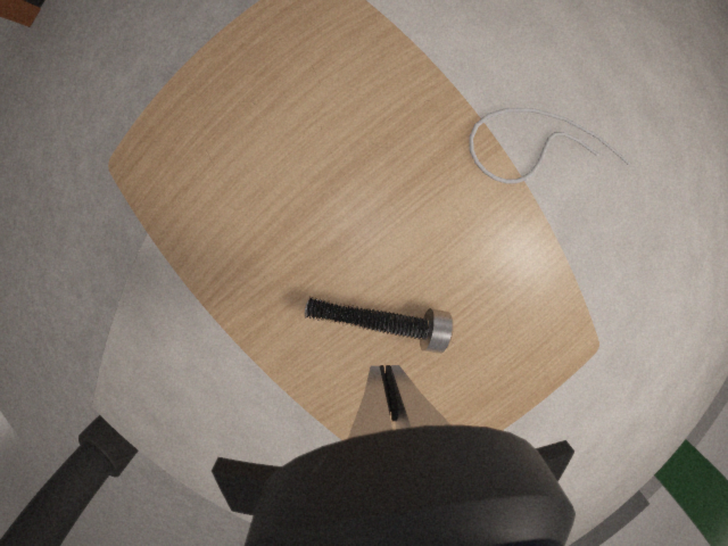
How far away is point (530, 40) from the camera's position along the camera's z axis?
161 mm

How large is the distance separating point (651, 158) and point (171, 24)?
4.467 ft

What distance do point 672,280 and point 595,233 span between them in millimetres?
172

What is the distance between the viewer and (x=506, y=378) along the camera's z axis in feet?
0.75

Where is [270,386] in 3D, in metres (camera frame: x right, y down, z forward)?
(-0.080, 0.097, 0.229)

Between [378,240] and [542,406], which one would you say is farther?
[542,406]

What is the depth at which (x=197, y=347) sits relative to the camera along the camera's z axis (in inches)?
8.72

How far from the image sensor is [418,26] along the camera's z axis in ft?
0.54

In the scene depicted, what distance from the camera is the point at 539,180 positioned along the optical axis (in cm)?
19.0

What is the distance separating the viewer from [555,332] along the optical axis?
219mm

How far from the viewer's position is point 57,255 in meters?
0.83

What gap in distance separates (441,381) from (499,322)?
6.8 centimetres

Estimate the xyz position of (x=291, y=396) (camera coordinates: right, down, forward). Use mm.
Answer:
(-62, 105, 231)

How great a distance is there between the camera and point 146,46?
64.7cm

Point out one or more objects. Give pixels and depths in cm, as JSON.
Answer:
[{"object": "bolt", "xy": [391, 323], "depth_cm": 19.3}]

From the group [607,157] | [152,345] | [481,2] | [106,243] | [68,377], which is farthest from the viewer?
[68,377]

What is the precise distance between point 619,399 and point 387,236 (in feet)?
1.18

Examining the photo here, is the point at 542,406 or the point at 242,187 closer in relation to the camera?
the point at 242,187
